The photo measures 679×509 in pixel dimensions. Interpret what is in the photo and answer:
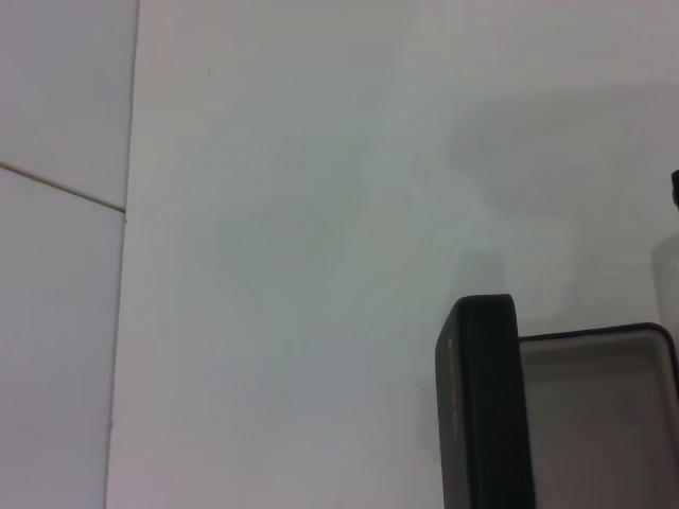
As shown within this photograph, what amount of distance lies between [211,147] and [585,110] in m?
0.227

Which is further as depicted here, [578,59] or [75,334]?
[75,334]

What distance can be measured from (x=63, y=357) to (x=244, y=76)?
0.655ft

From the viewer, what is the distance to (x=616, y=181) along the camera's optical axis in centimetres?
25.2

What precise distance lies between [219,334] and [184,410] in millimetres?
47

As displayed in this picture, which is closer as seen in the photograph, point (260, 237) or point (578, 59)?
point (578, 59)

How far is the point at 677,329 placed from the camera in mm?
229

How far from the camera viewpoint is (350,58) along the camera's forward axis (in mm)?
354

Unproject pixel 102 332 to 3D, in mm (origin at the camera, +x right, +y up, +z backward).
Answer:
(-141, -46, -398)

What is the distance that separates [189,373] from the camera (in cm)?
36.8

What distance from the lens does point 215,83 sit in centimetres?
42.0

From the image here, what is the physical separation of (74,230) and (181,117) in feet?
0.337

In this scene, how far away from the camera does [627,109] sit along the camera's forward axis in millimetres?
257

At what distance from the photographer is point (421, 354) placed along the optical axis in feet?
0.935

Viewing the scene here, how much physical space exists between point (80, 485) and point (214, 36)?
29.1 centimetres

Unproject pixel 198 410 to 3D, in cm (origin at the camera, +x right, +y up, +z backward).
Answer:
(-7.3, -8.5, -35.7)

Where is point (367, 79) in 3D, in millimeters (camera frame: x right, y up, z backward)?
(19, 95, -343)

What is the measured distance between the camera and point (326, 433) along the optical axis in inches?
11.99

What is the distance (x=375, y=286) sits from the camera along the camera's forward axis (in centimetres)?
30.8

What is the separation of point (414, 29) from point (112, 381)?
269 millimetres

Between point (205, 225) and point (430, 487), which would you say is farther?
point (205, 225)
